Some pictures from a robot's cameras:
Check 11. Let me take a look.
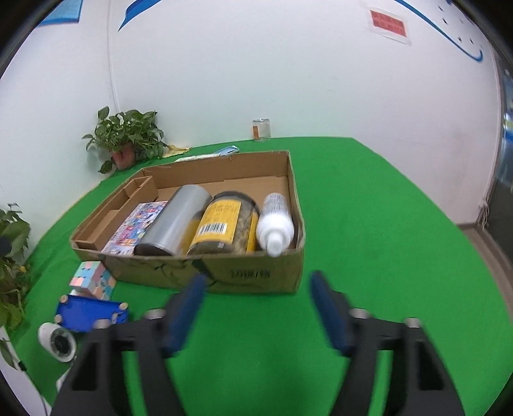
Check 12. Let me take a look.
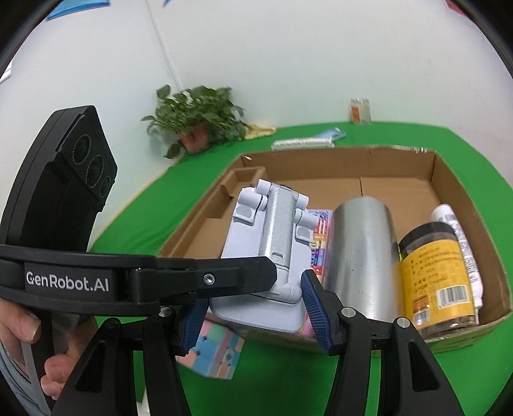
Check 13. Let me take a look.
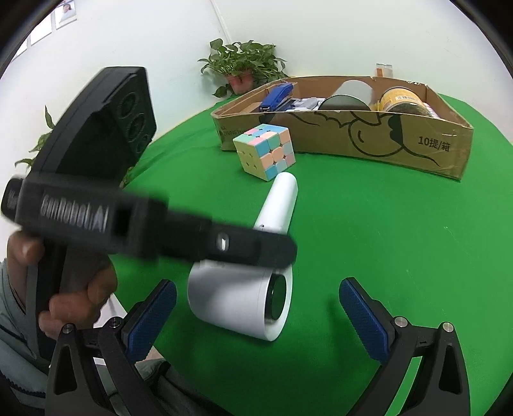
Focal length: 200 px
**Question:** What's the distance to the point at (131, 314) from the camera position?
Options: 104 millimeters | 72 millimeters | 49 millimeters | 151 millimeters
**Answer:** 72 millimeters

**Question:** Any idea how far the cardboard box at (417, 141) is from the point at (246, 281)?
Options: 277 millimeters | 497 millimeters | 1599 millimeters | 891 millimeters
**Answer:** 277 millimeters

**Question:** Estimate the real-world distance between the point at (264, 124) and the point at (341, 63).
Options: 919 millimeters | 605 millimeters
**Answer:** 919 millimeters

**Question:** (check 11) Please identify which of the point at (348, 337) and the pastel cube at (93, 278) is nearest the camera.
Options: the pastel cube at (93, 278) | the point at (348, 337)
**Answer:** the point at (348, 337)

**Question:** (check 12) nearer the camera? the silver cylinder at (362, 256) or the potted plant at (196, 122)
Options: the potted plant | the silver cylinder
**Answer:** the silver cylinder

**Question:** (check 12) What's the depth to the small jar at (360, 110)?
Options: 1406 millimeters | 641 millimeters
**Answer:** 641 millimeters

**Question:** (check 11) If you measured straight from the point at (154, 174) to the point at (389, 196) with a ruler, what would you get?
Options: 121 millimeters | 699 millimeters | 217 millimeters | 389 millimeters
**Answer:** 699 millimeters

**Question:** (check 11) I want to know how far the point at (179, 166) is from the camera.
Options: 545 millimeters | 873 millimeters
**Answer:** 545 millimeters

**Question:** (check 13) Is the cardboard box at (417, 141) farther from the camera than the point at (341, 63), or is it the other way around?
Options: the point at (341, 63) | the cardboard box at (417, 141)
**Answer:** the point at (341, 63)

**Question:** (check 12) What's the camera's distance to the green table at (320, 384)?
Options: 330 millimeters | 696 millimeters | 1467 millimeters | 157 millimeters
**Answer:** 157 millimeters

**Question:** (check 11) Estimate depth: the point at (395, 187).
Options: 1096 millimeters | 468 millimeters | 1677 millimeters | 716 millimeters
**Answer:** 468 millimeters

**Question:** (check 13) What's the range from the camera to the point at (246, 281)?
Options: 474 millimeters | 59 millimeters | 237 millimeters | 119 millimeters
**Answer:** 119 millimeters

